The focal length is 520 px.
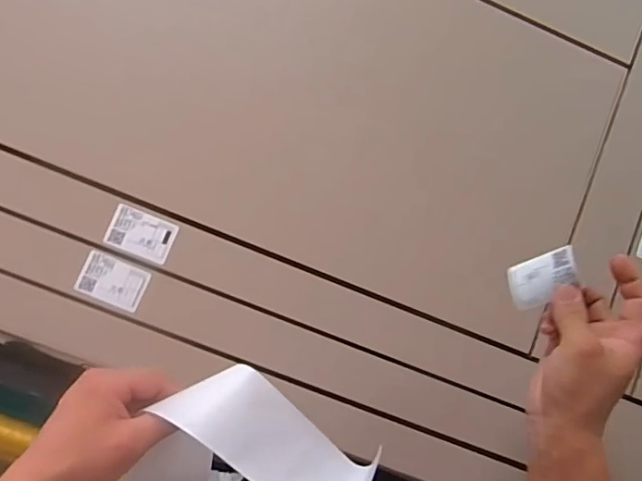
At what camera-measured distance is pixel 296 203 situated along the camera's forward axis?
871mm

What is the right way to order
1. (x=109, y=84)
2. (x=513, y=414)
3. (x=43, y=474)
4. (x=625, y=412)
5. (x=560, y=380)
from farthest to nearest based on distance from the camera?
(x=109, y=84) > (x=625, y=412) > (x=513, y=414) > (x=560, y=380) > (x=43, y=474)

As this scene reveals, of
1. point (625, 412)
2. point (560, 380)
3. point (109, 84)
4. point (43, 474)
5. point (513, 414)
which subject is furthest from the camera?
point (109, 84)

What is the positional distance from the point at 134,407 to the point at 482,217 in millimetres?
516

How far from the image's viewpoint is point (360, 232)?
835 mm

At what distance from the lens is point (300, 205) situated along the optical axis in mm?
870

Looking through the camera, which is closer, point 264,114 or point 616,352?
point 616,352

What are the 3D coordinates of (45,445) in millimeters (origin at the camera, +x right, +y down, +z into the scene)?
(-181, 136, 349)

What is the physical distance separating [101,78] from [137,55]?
65 mm

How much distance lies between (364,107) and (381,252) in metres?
0.233

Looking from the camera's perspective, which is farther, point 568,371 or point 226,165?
point 226,165

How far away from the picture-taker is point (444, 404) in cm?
52.5

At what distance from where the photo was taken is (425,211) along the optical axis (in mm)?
782

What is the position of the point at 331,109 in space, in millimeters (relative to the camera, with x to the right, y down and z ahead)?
(19, -210, 848)

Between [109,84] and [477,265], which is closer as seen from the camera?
[477,265]

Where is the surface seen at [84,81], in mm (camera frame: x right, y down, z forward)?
(-356, -239, 825)

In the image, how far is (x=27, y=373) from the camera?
0.521 meters

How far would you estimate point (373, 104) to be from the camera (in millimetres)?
827

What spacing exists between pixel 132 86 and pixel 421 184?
47.5 centimetres

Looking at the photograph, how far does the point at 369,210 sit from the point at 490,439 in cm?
44.2

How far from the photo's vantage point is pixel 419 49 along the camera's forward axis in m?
0.788

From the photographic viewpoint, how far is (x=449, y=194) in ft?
2.492
